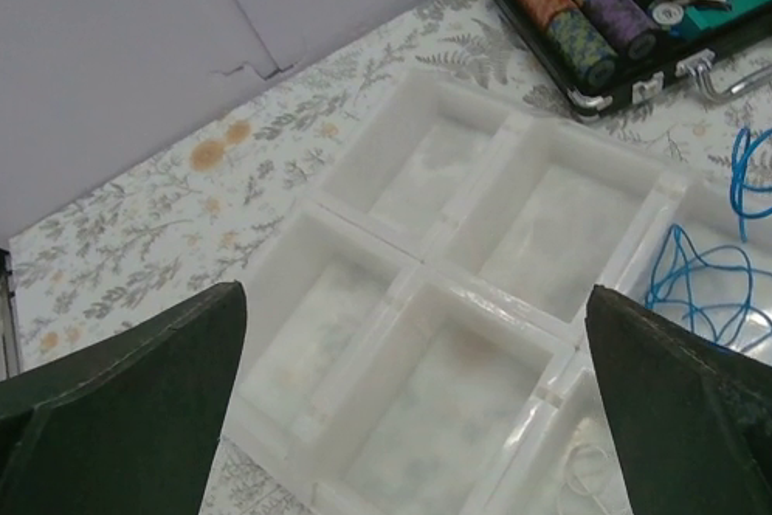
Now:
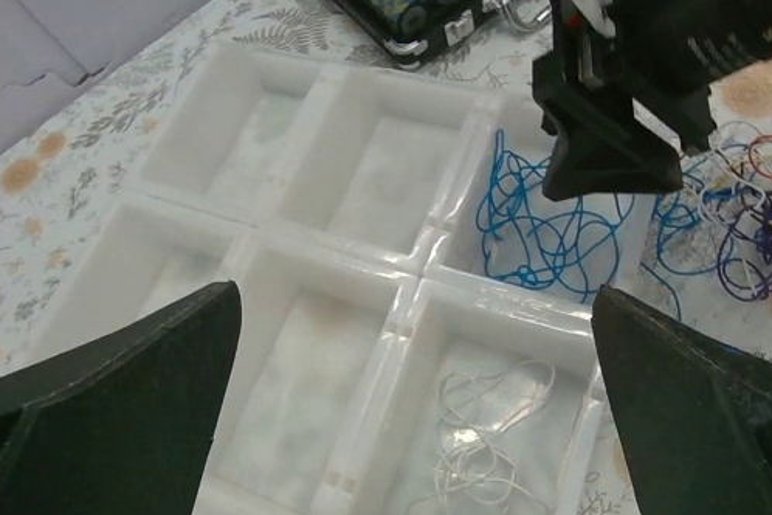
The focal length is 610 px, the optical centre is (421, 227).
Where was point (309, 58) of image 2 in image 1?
[493, 96]
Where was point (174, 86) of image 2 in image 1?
[355, 94]
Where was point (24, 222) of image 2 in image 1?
[205, 200]
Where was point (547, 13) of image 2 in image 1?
[743, 85]
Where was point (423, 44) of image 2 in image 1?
[608, 100]
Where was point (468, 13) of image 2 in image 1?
[660, 75]
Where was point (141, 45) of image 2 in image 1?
[330, 49]
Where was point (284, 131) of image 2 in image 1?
[453, 160]
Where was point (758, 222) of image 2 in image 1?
out of view
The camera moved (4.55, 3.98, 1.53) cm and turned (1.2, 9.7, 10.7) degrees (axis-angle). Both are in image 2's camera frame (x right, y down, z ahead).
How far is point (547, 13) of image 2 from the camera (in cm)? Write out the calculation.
Same point in image 1: (743, 85)
Lens distortion: small
With the camera's turn undone = (743, 85) rotated by (-1.2, -9.7, -10.7) degrees = (592, 63)
Disparity in y = 63 − 13 = 50 px
Pixels from centre = 63 − 227 = -164 px
Depth = (focal length × move down − pixels from centre × move ahead) / disparity = (610 × 3.98 − (-164) × 1.53) / 50 = (2427.8 − (-250.92)) / 50 = 2678.72 / 50 = 53.6 cm
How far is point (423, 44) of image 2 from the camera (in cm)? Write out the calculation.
Same point in image 1: (608, 100)
Lens distortion: small
With the camera's turn undone = (608, 100) rotated by (-1.2, -9.7, -10.7) degrees = (475, 95)
Disparity in x = 475 − 423 = 52 px
Pixels from centre = 475 − 421 = 54 px
Depth = (focal length × move right − pixels from centre × move ahead) / disparity = (610 × 4.55 − 54 × 1.53) / 52 = (2775.5 − 82.62) / 52 = 2692.88 / 52 = 51.8 cm
